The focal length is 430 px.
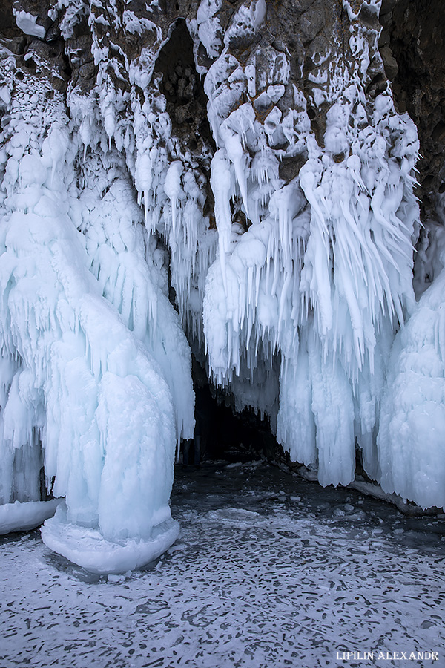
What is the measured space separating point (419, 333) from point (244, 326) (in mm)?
1846

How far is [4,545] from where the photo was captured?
4.21 metres

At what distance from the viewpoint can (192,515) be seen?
4980 millimetres

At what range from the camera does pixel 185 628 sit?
2812 millimetres

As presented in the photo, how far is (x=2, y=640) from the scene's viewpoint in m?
2.71

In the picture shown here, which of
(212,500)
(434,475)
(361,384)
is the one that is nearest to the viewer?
(434,475)

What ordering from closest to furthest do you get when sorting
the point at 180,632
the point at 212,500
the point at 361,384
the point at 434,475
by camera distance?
the point at 180,632 < the point at 434,475 < the point at 361,384 < the point at 212,500

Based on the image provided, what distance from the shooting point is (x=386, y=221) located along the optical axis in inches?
163

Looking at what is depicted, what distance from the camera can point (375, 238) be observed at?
4.27 m

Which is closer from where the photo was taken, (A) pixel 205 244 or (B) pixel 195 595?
(B) pixel 195 595

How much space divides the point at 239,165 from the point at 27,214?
7.66ft

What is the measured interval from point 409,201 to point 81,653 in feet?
15.6

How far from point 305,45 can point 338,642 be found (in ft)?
16.2

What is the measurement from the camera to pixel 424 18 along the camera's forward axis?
4.74m

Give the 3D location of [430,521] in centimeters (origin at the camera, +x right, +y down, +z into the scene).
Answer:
(226, 203, 463)

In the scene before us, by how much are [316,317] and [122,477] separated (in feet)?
8.25

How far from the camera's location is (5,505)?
441 centimetres

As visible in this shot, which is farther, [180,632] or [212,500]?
[212,500]

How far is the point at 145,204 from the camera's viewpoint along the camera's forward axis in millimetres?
4840

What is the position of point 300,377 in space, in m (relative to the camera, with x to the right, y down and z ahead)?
(0.90, 0.51, 4.97)

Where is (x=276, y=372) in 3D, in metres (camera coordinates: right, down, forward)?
(0.80, 0.58, 6.39)

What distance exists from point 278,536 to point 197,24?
5262 mm
